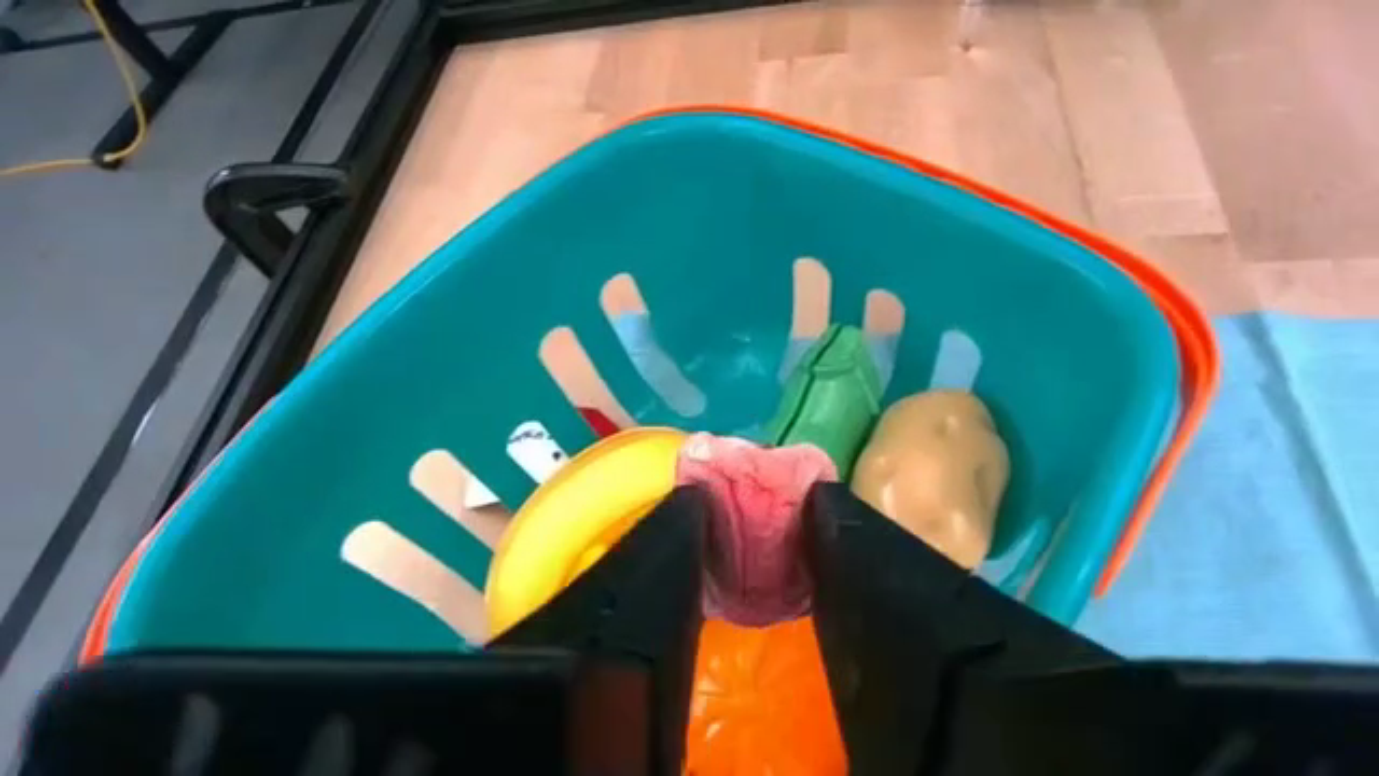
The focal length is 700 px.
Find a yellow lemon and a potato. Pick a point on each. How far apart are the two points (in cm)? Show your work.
Yellow lemon: pixel (582, 529), depth ~ 20.6 cm
Potato: pixel (929, 466), depth ~ 19.2 cm
Difference across the image ~ 10.0 cm
Depth difference = 20.6 - 19.2 = 1.4 cm
Distance = sqrt(difference across the image**2 + depth difference**2) = sqrt(10.0**2 + 1.4**2) = 10.1 cm
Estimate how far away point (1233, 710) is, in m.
0.04
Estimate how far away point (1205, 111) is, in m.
0.29
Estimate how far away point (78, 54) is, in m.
2.49
